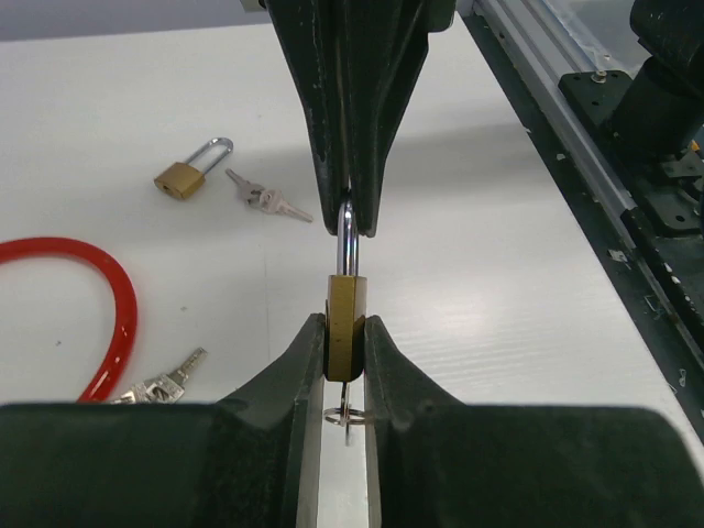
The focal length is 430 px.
<question>Ranking the surface at (160,318) and the surface at (201,163) by distance from the camera, which comes out farther? Tell me briefly.</question>
<answer>Farther: the surface at (201,163)</answer>
<question>Which of the surface at (309,69) or the surface at (276,130) is the shorter distance from the camera? Answer in a sentence.</question>
<answer>The closer one is the surface at (309,69).</answer>
<question>what is distance of the surface at (381,403) to the camera
A rough figure will do. Tell me briefly.</question>
<answer>Around 8 centimetres.</answer>
<question>How far does the camera sit from the surface at (446,19)? A rough figure will do. Answer in a sentence.</question>
<answer>I'd say 15 centimetres.</answer>
<question>distance from camera to the surface at (618,259)? A rough figure will do. Tell me briefly.</question>
<answer>Looks like 33 centimetres.</answer>
<question>If you measured straight from the surface at (201,163) to the surface at (276,130) with a ruler, what would you get? A rough figure will do. Answer in a sentence.</question>
<answer>My estimate is 7 centimetres.</answer>
